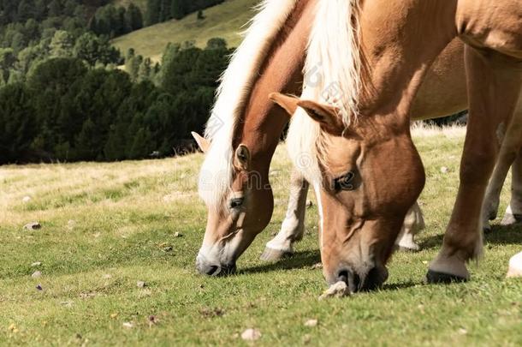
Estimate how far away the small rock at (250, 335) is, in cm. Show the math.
Endpoints: (240, 334), (260, 334)
True size ≈ 10.7 cm
Size in pixels = 260 - 240 = 20 px
Focal length ≈ 700 px
Depth = focal length × true size / size in pixels = 700 × 10.7 / 20 = 374.5 cm
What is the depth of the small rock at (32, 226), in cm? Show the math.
Endpoints: (23, 226), (41, 225)
True size ≈ 32.1 cm
Size in pixels = √((41 - 23)² + (226 - 225)²) = 18 px
Depth = focal length × true size / size in pixels = 700 × 32.1 / 18 = 1248.3 cm
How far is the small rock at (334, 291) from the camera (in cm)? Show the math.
Endpoints: (318, 297), (349, 292)
True size ≈ 19.9 cm
Size in pixels = √((349 - 318)² + (297 - 292)²) = 31 px
Depth = focal length × true size / size in pixels = 700 × 19.9 / 31 = 449.4 cm
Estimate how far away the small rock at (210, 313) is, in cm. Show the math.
Endpoints: (200, 314), (223, 311)
True size ≈ 15.6 cm
Size in pixels = √((223 - 200)² + (314 - 311)²) = 23 px
Depth = focal length × true size / size in pixels = 700 × 15.6 / 23 = 474.8 cm
